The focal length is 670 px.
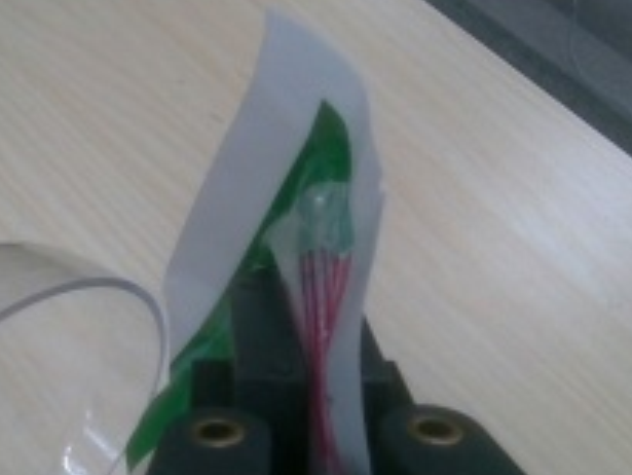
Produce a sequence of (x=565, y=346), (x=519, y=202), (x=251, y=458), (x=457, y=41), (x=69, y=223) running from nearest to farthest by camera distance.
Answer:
(x=251, y=458)
(x=69, y=223)
(x=565, y=346)
(x=519, y=202)
(x=457, y=41)

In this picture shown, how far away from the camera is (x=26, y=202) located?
315mm

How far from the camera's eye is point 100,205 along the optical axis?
1.069 ft

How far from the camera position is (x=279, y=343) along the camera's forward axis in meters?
0.088

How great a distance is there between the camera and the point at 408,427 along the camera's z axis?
73 mm

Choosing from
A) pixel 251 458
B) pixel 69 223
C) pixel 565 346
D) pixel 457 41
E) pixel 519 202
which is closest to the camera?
pixel 251 458

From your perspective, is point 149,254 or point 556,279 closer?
point 149,254

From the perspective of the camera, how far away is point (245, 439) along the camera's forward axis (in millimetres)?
68

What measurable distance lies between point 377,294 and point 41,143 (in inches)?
7.47

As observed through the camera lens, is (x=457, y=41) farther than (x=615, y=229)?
Yes

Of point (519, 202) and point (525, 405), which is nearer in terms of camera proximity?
point (525, 405)

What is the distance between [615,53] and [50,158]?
159.9cm

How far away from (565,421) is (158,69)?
0.286 m

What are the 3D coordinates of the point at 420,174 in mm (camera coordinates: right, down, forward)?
(58, -36, 398)

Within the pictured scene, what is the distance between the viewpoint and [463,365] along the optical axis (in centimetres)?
33.0

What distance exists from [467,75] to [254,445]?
42.6 centimetres

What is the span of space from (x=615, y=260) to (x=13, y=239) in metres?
0.322

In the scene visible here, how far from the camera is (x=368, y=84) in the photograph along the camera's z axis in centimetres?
43.0

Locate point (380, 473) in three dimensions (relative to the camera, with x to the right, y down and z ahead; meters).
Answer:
(0.007, 0.025, 0.071)

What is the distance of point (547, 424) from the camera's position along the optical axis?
32.4cm

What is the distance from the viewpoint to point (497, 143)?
0.430 metres

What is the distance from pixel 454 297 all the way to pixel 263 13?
22.6 centimetres

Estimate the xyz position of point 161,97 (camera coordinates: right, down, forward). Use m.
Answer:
(-0.089, -0.080, 0.379)
